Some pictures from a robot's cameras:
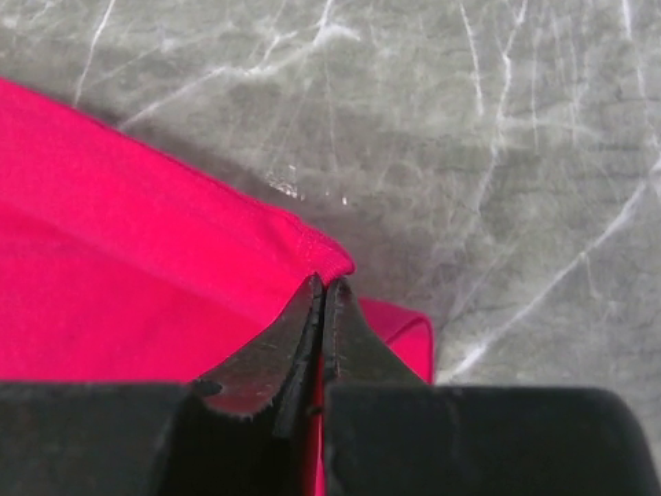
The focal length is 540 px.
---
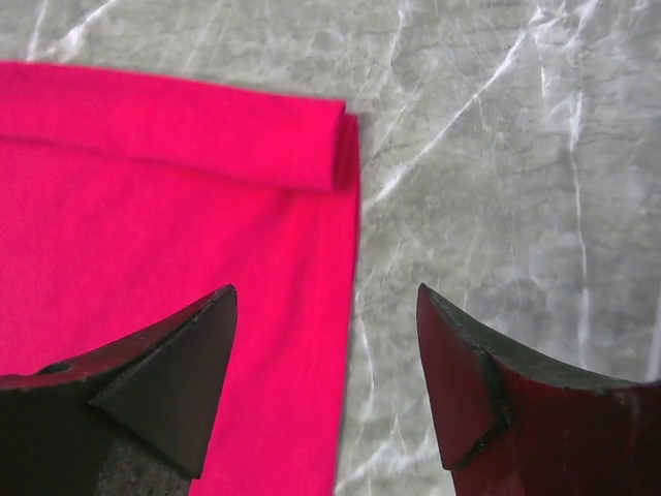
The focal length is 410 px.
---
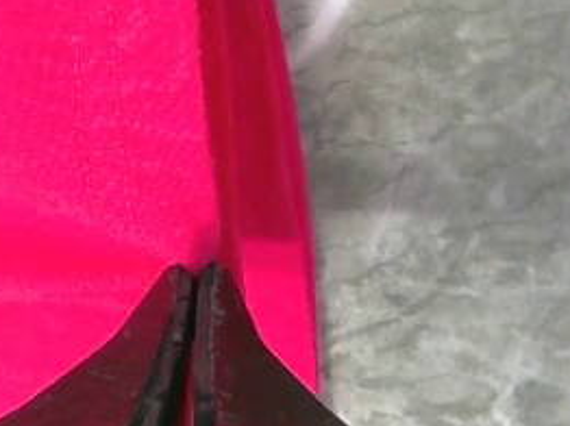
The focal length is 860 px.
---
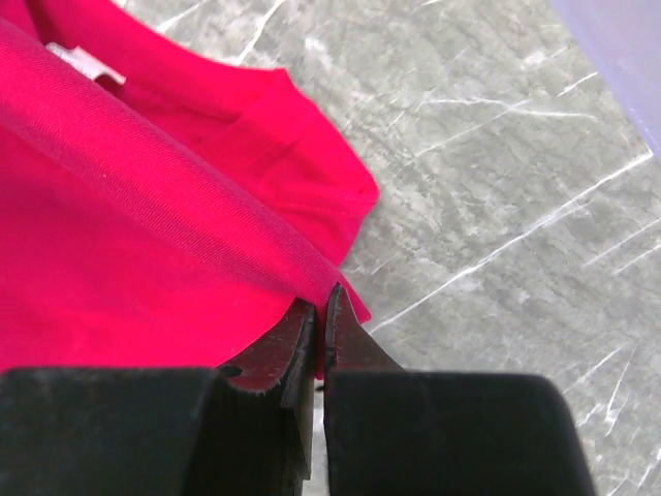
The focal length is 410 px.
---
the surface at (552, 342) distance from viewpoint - 0.268 m.
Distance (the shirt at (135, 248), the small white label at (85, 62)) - 0.091 m.
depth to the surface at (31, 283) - 0.193 m.
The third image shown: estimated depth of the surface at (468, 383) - 0.183 m.
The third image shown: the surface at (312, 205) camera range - 0.168 m.
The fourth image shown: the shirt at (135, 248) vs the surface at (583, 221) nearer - The shirt at (135, 248).
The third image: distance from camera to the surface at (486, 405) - 0.185 m.
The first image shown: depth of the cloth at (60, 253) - 0.287 m.
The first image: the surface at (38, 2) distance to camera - 0.304 m.
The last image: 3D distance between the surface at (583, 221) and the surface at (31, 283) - 0.317 m.
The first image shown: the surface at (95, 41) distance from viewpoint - 0.296 m.
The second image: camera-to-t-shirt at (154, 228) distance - 0.254 m.
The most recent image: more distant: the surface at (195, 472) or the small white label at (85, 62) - The small white label at (85, 62).
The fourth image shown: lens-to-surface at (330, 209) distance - 0.217 m.
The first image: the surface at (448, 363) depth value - 0.260 m.
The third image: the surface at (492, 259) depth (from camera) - 0.167 m.
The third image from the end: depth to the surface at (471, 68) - 0.230 m.
